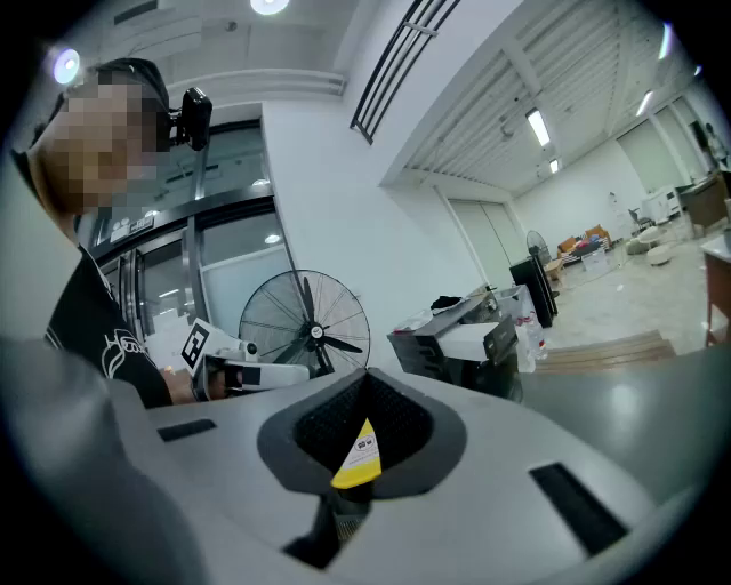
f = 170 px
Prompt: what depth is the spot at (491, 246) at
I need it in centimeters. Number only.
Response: 310.5

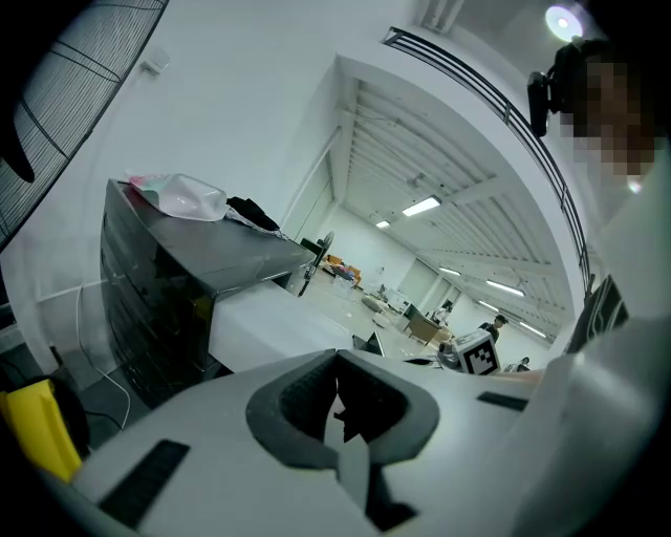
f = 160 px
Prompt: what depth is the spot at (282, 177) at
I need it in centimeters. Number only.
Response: 145.8

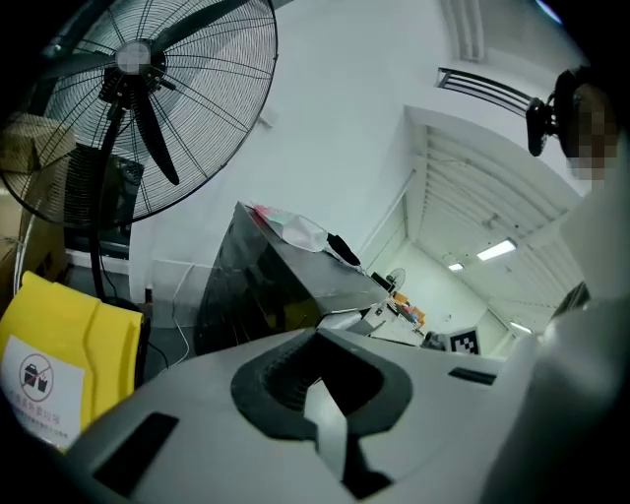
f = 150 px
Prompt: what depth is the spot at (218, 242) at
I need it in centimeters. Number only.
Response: 78.1

